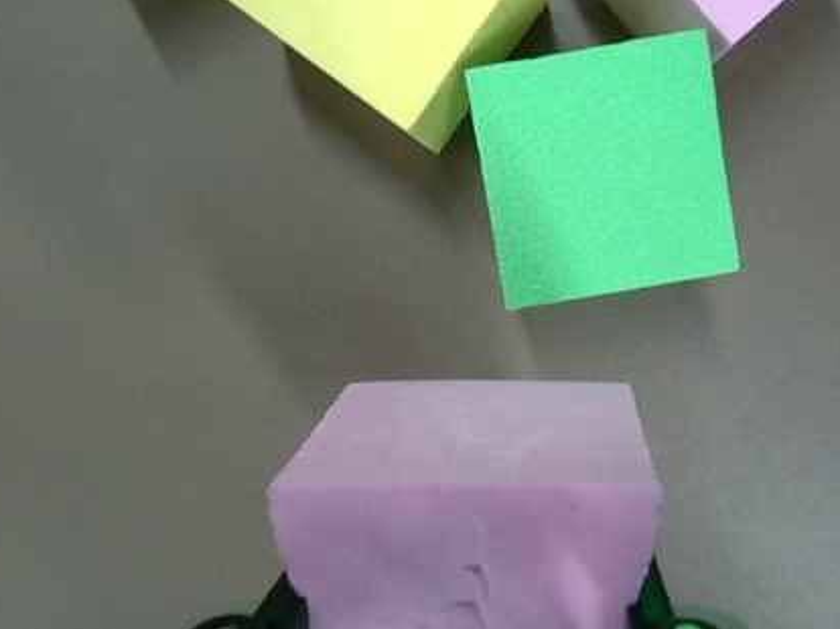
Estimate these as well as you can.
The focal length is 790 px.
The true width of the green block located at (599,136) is 2.3 inches.
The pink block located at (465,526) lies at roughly 4.8 inches from the camera.
